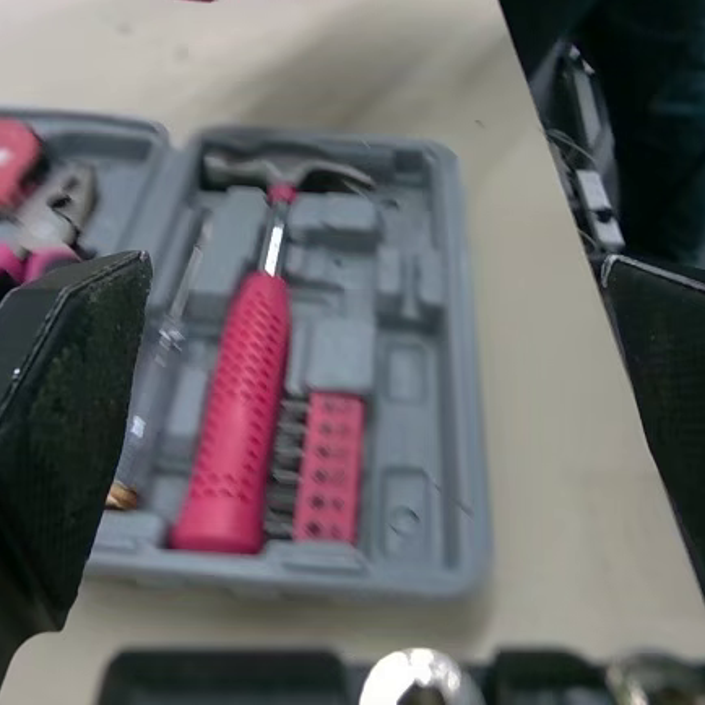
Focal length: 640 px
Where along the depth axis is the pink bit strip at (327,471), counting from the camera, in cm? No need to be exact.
Approximately 18 cm.
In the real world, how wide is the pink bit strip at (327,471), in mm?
It's about 17 mm across.
